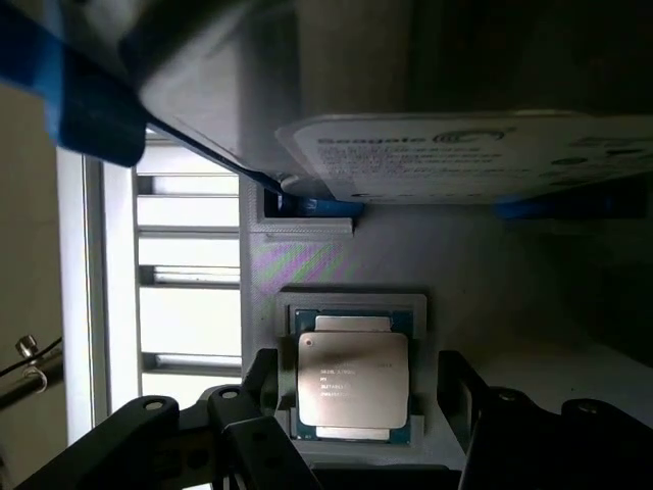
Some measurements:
closer one? the hard drive at (480, 153) / the cpu at (353, 379)
the hard drive
Which is nearer to the camera, would you say: the grey holder at (347, 265) or point (113, 161)?
point (113, 161)
Estimate depth: point (171, 260).
0.177 m
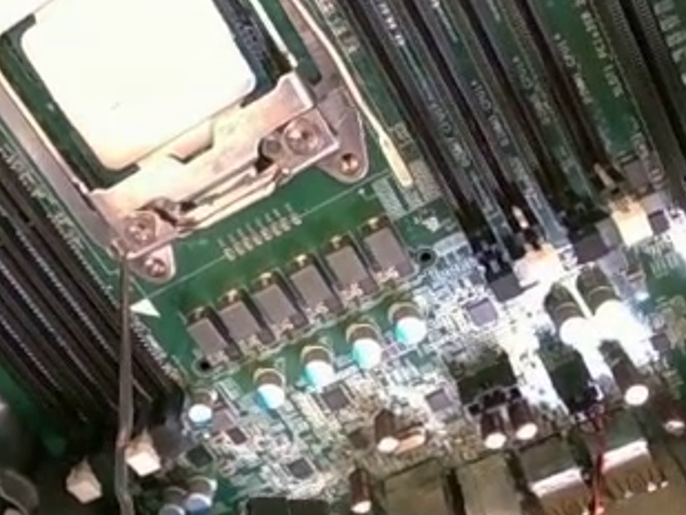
Estimate depth: the cpu at (138, 47).
0.191 m
